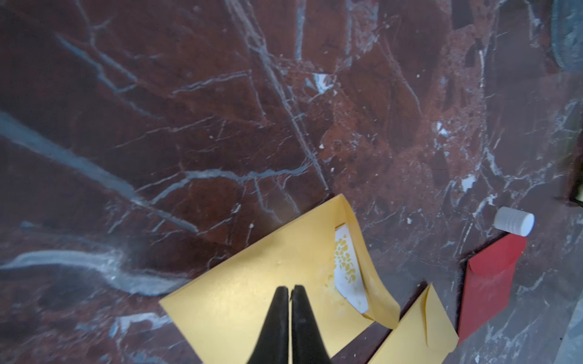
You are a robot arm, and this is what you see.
If motion from the small ribbed white cap at (514, 220)'s position to the yellow envelope at (252, 303)'s position continued one more equal step, would it end up to the right or left of the yellow envelope at (252, 303)?
(A) right
(B) left
Answer: B
The arm must reach the yellow envelope at (252, 303), starting from the red envelope at (489, 283); which direction across the image is that, left or right?
(A) right
(B) left
Answer: B
Does reaching the yellow envelope at (252, 303) with the camera take a longer move than reaching the red envelope at (489, 283)?
(A) no
(B) yes
Answer: A
Sliding the small ribbed white cap at (514, 220) straight sideways out of the frame, which way is the longer trip, right or left?
(A) right
(B) left
Answer: B
In a depth map coloured red for near and blue for far, would the red envelope at (489, 283) be bluer than the yellow envelope at (252, 303)?
(A) no
(B) yes
Answer: B
